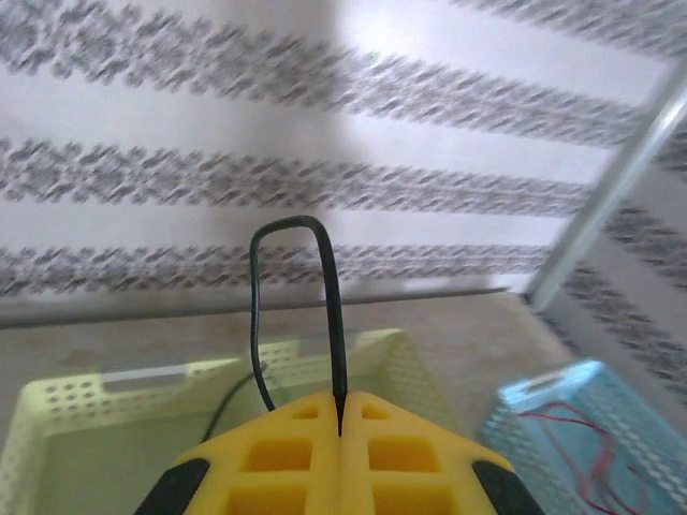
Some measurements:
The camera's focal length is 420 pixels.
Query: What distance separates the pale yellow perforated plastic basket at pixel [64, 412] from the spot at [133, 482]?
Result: 97 mm
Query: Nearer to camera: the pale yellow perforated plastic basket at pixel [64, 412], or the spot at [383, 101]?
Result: the pale yellow perforated plastic basket at pixel [64, 412]
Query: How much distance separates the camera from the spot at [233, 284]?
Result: 606 mm
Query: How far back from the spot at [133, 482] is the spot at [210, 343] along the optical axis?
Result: 152 mm
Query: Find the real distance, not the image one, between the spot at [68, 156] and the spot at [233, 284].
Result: 261 mm
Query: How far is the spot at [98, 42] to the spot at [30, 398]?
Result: 330 mm
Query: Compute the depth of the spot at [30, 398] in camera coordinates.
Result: 384 mm
